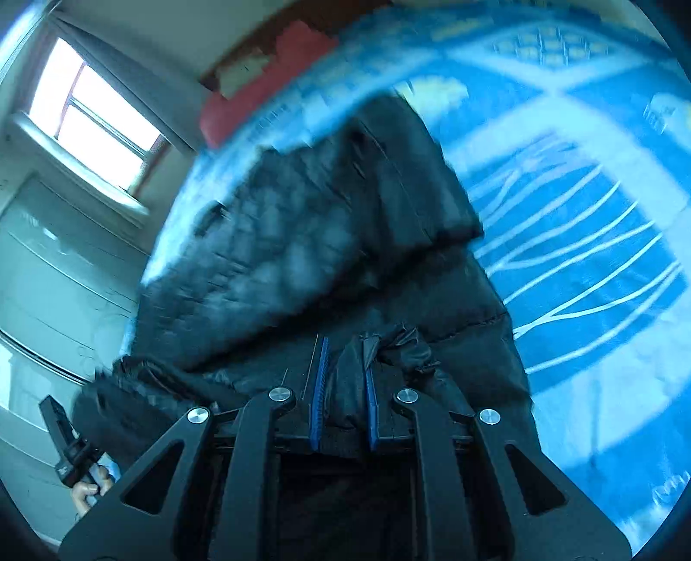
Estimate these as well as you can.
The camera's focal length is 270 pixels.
How far off is the spot at (118, 241) from whoever took this picture?
a. 334 centimetres b. 182 centimetres
b
Is the spot at (552, 204) less than 6.1 centimetres from the camera?
a. No b. Yes
a
i need the depth for the spot at (423, 434)
a. 2 centimetres b. 3 centimetres c. 6 centimetres
c
Which one is less deep in the scene, the spot at (504, 430) or the spot at (502, 156)?
a. the spot at (502, 156) b. the spot at (504, 430)
b
which one is more distant the spot at (194, 76) or the spot at (324, 185)
a. the spot at (324, 185) b. the spot at (194, 76)
b
Determine the distance from the spot at (194, 76) to the spot at (504, 430).
a. 187 centimetres b. 334 centimetres c. 594 centimetres d. 105 centimetres
a
How far from the spot at (118, 241) is the spot at (502, 156)?
a. 545 centimetres b. 1051 centimetres c. 283 centimetres d. 147 centimetres
c
